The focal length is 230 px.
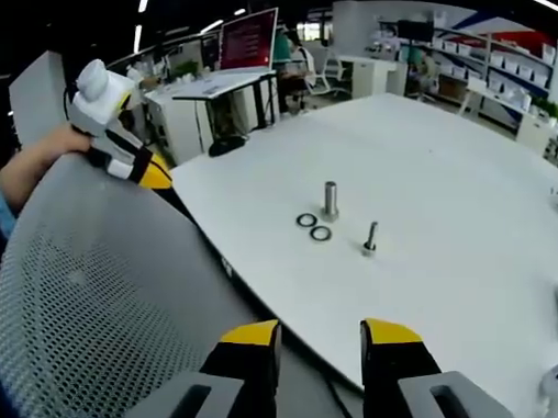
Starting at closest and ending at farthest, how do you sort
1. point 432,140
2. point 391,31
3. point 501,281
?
point 501,281 → point 432,140 → point 391,31

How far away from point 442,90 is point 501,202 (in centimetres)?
526.9

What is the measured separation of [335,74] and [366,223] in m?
4.07

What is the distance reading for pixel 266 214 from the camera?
42.1cm

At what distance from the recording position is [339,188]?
1.491 feet

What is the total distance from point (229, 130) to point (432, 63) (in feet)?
13.53

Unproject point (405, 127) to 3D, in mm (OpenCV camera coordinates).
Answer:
(429, -290, 684)

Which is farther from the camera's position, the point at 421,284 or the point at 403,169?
the point at 403,169

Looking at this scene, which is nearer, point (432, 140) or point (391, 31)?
point (432, 140)

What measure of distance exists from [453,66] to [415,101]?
4.76m

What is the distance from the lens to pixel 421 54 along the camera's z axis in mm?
2909

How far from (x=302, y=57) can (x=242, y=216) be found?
2.26 m

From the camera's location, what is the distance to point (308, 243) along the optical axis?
0.36 meters

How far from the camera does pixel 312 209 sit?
0.41m

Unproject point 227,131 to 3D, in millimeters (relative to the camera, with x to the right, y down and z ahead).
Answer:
(-642, -951, 2697)

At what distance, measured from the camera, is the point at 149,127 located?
344.0 cm

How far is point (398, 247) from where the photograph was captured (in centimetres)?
32.2

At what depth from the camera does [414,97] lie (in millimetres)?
3566

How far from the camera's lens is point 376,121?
2.426ft

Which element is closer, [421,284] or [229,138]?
[421,284]

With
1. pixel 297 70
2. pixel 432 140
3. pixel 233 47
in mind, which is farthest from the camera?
pixel 297 70

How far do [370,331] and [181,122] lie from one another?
2.43 metres

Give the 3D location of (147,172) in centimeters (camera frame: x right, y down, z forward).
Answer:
(-17.6, -4.9, 27.2)
